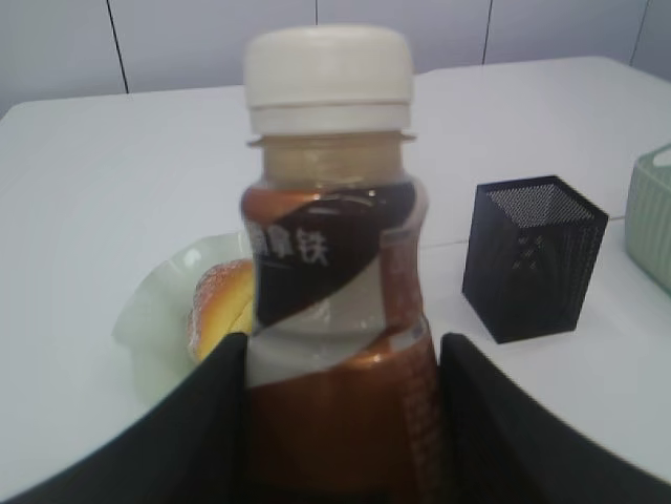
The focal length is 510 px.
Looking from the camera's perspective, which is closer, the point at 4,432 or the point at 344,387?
the point at 344,387

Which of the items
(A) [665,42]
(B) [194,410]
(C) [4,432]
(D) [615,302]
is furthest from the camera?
(A) [665,42]

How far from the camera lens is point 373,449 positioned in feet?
0.30

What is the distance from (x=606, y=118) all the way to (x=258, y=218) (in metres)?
0.88

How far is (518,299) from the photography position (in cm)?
40.2

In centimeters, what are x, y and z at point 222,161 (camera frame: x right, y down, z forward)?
(-15.9, -10.3, 72.4)

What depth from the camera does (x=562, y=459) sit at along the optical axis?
0.232ft

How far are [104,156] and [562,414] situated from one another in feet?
2.19

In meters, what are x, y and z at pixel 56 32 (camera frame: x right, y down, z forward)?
(-0.511, -0.370, 0.951)

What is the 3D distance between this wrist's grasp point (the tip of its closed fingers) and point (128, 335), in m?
0.29

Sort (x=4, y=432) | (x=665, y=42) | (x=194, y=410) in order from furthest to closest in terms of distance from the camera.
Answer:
(x=665, y=42), (x=4, y=432), (x=194, y=410)

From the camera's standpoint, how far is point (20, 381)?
0.40 metres

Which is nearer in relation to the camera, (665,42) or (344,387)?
(344,387)

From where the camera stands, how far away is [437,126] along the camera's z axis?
0.82 meters

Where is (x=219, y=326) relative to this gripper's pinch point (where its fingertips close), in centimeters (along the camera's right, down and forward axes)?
(-8.5, 3.3, 24.6)

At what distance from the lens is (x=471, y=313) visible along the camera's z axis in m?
0.45

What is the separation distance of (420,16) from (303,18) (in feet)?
0.81

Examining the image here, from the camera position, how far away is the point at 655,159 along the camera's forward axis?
50.5 cm

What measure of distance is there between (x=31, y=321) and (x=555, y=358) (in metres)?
0.44

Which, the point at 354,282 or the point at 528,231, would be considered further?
the point at 528,231

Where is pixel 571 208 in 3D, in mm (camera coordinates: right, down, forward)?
(185, -21, 408)

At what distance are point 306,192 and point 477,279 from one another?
0.38m

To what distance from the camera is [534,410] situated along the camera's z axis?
0.280ft

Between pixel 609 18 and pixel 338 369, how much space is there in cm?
131.0

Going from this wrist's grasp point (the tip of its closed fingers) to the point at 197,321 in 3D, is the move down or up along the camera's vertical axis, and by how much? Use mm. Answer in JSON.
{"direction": "down", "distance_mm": 31}

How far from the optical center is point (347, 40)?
8.8 cm

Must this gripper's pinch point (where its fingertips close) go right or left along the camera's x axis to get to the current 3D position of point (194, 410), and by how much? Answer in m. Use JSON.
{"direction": "left", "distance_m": 0.025}
